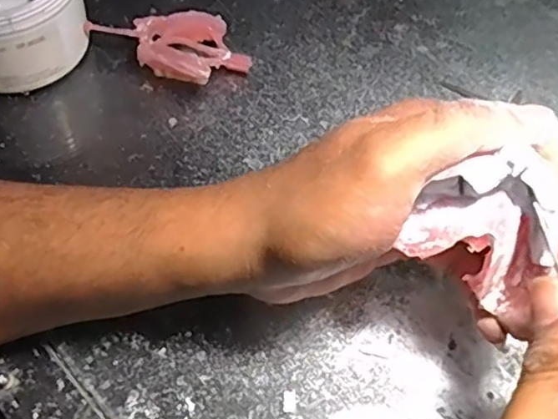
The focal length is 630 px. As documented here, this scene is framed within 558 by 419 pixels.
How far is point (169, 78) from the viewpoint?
366 millimetres

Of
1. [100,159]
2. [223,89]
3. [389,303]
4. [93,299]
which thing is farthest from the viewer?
[223,89]

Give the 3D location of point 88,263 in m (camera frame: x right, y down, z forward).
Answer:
(-0.072, 0.020, 0.230)

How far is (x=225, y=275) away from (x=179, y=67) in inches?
6.60

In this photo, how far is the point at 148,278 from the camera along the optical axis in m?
0.23

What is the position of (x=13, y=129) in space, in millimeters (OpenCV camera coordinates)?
(-154, -46, 348)

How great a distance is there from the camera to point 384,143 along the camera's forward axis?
0.21 meters

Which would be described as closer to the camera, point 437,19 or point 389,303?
point 389,303

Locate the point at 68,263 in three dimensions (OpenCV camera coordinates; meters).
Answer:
(-0.080, 0.020, 0.230)

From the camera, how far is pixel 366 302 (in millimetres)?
304

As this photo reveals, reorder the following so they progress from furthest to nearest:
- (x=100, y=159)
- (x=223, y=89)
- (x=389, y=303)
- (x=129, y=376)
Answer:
(x=223, y=89) > (x=100, y=159) > (x=389, y=303) > (x=129, y=376)

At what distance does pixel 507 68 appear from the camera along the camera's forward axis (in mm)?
408

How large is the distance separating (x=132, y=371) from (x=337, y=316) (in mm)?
98

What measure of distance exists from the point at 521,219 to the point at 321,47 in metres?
0.20

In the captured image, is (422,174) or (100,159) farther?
(100,159)

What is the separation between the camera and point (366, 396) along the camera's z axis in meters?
0.28

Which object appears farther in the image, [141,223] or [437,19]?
[437,19]

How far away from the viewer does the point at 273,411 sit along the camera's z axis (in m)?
0.27

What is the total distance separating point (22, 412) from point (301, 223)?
0.501ft

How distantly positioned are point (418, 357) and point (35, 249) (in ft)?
0.57

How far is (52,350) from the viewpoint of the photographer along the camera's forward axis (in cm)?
27.8

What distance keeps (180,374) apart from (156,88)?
179mm

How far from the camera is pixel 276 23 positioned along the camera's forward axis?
0.41 metres
